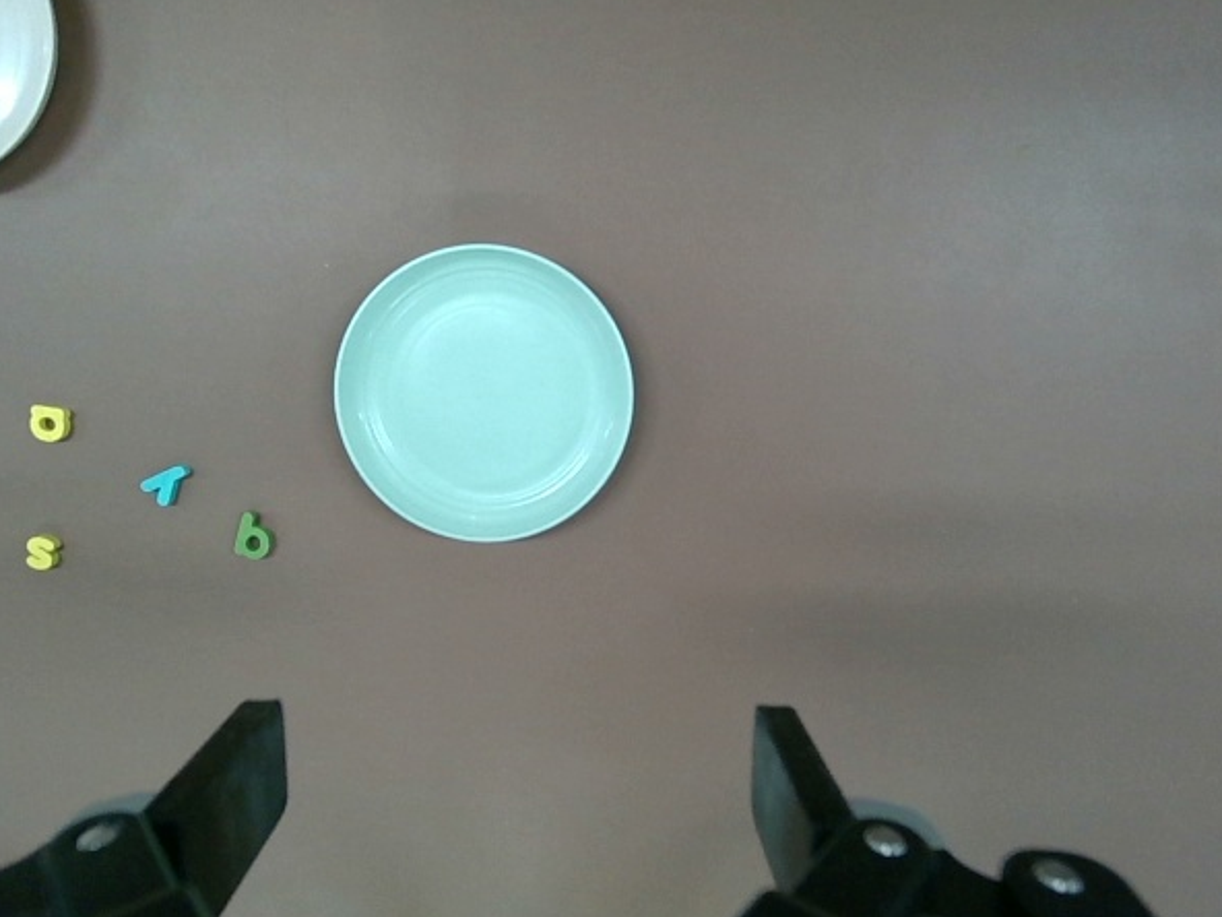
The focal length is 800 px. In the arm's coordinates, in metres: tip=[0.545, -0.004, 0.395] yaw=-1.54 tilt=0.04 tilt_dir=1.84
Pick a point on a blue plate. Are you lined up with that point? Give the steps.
Blue plate: at (484, 376)
Where the gripper would land: (578, 449)
Error right in the image: about -0.064 m
Error up in the image: about 0.050 m
Image right, in the arm's axes = (cos(yaw), sin(yaw)) = (cos(-1.54), sin(-1.54)) = (0.031, -1.000)
Image up, in the arm's axes = (-sin(yaw), cos(yaw)) = (1.000, 0.031)
Move = error right * image right + error up * image up = -0.064 * (0.031, -1.000) + 0.050 * (1.000, 0.031) = (0.048, 0.066) m
Target = tip + move = (0.545, -0.004) + (0.048, 0.066) = (0.593, 0.062) m
Length of the move = sqrt(0.048^2 + 0.066^2) = 0.082 m
Lined up (within 0.02 m)? 0.082 >= 0.02, so no
